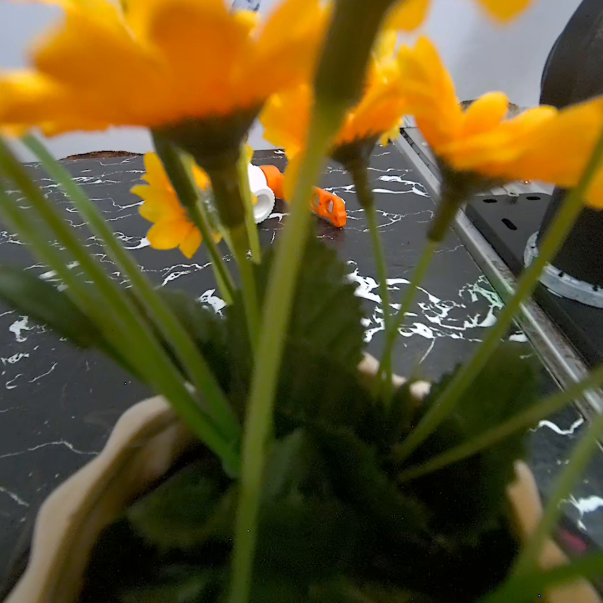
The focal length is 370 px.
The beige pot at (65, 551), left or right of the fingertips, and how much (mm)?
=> 45 to the left
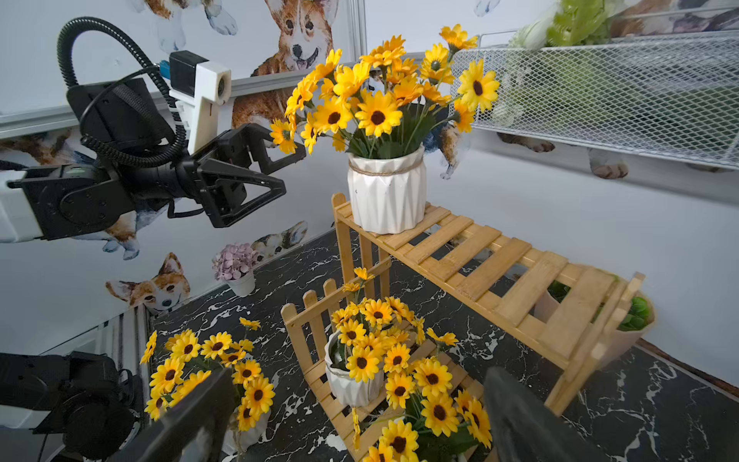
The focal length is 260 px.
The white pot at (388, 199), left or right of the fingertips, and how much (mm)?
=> 29 to the right
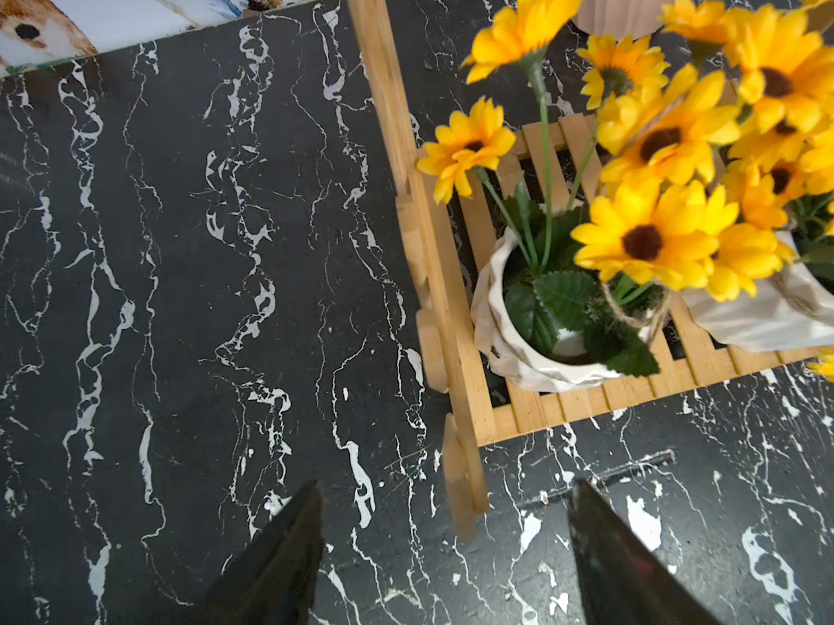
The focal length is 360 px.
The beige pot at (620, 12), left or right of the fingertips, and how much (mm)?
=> 140 to the right
